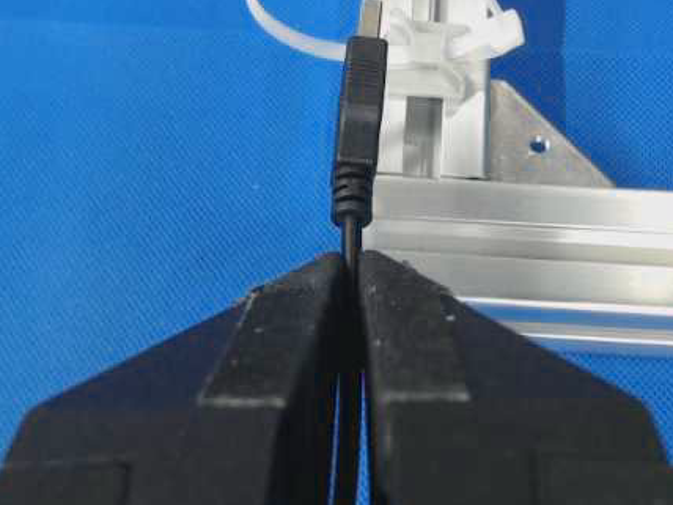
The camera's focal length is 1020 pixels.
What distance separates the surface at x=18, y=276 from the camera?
Close to 0.247 meters.

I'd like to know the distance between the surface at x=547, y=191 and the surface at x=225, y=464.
Just about 0.160 meters.

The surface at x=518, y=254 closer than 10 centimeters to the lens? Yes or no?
No

